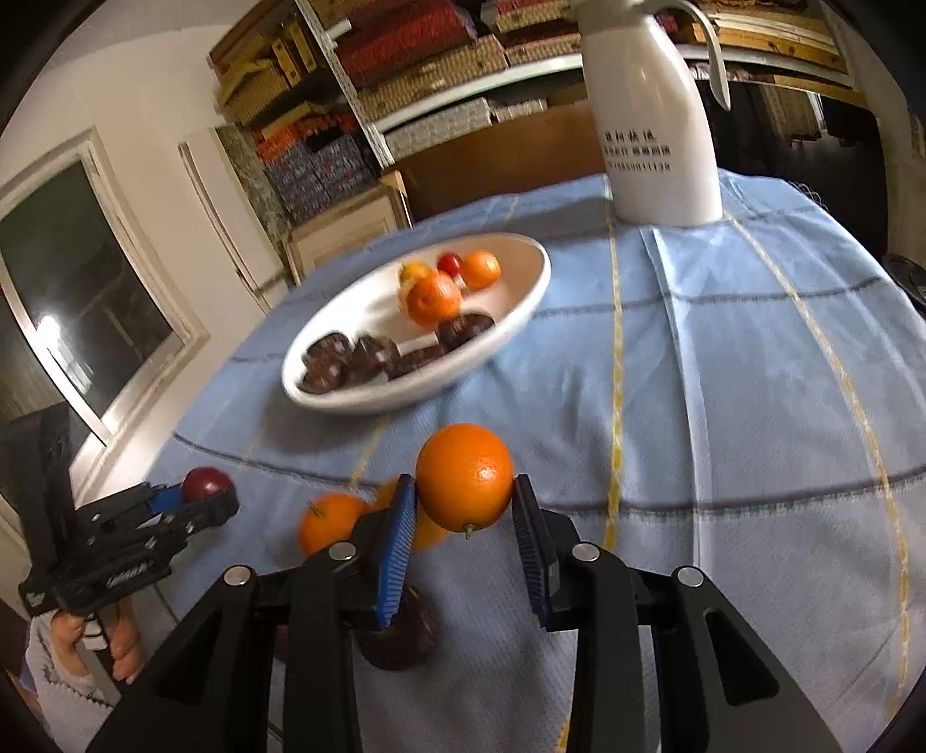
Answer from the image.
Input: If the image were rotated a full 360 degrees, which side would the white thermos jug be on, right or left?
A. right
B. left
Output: A
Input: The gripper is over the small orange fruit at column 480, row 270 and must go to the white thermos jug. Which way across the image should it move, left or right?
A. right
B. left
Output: A
